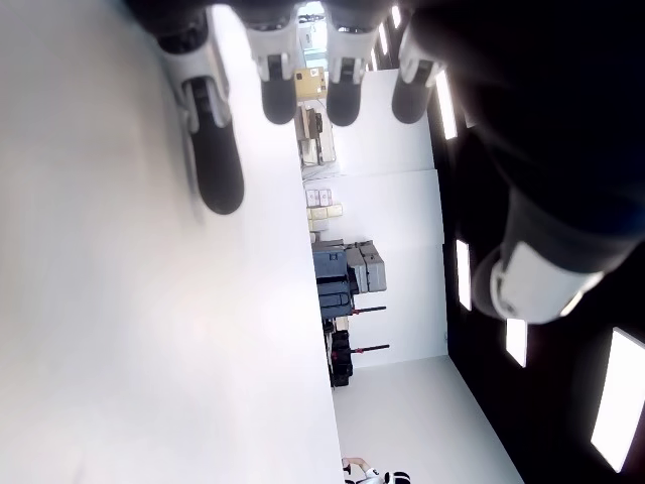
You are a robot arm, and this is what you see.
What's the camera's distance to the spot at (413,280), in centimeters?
460.7 centimeters
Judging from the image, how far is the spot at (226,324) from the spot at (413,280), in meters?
4.590 meters
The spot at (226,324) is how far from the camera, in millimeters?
152 millimeters
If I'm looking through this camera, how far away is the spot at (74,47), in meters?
0.060 meters
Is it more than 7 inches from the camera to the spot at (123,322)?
No
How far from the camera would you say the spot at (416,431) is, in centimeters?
358.0 centimeters
